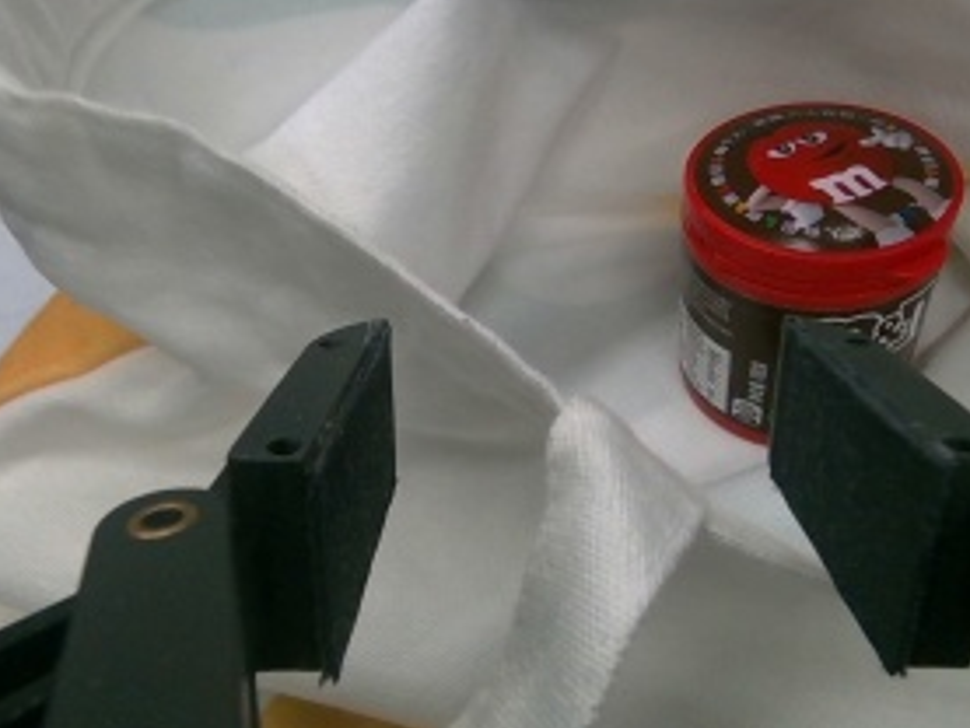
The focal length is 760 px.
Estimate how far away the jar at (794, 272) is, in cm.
17.0
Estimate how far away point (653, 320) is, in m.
0.258
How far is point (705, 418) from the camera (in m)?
0.229
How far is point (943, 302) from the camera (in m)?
0.236
